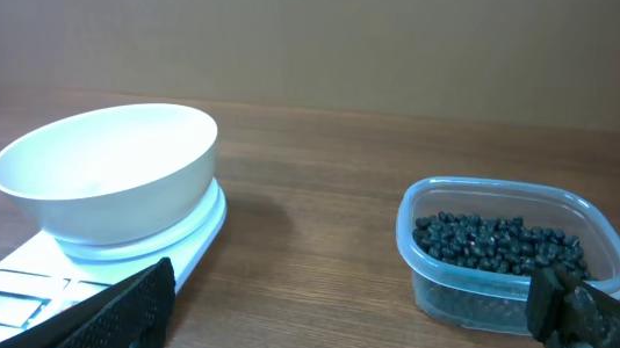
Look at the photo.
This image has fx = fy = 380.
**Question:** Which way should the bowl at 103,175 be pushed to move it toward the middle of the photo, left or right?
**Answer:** right

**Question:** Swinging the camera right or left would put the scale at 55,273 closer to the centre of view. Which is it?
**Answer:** left

